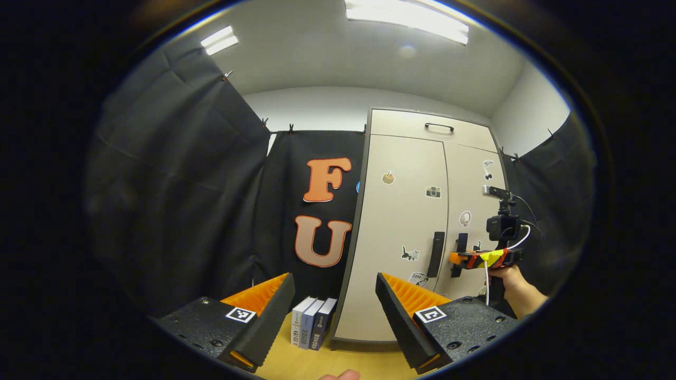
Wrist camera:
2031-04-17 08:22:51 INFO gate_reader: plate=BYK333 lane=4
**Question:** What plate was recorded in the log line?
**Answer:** The recorded plate was BYK333.

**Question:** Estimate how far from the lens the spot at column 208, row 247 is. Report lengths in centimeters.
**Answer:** The spot at column 208, row 247 lies at roughly 58.2cm from the camera.

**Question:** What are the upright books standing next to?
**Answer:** They are standing next to the pale cabinet.

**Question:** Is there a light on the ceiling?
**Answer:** Yes, there is.

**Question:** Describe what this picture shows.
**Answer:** A wide fisheye view shows a gripper's two jaws in front of a pale cabinet with stickers, a few books, black curtains with large letters, and a hand holding another device on the right.

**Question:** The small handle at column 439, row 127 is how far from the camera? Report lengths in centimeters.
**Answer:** The distance from the camera to the small handle at column 439, row 127 is 55.1cm.

